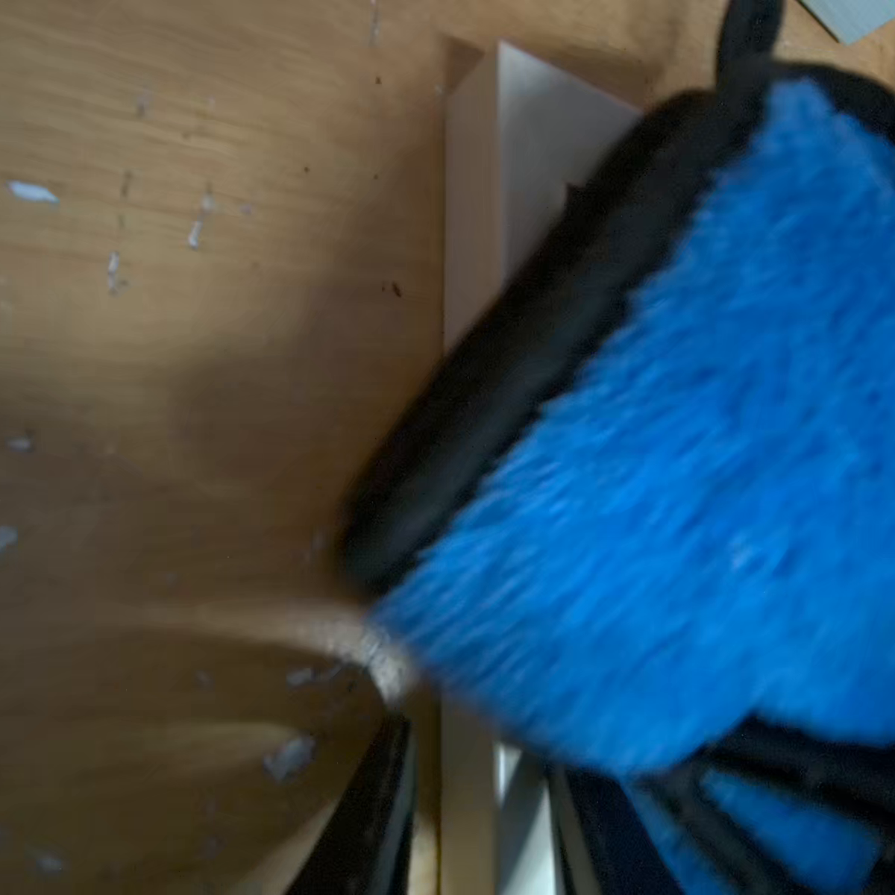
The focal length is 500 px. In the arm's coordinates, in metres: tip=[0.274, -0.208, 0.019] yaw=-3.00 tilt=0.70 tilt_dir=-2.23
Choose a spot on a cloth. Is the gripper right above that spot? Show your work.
Cloth: at (746, 426)
Spot straight below the gripper: (462, 730)
Error right in the image ≈ 0.011 m
Error up in the image ≈ 0.052 m
Image right, in the arm's axes = (cos(yaw), sin(yaw)) = (cos(-3.00), sin(-3.00)) = (-0.990, -0.141)
Image up, in the arm's axes = (-sin(yaw), cos(yaw)) = (0.141, -0.990)
Move = error right * image right + error up * image up = 0.011 * (-0.990, -0.141) + 0.052 * (0.141, -0.990) = (-0.004, -0.053) m
Target = tip + move = (0.274, -0.208) + (-0.004, -0.053) = (0.270, -0.261) m
Length of the move = sqrt((-0.004)^2 + (-0.053)^2) = 0.053 m
Lined up (within 0.02 m)? 0.053 >= 0.02, so no
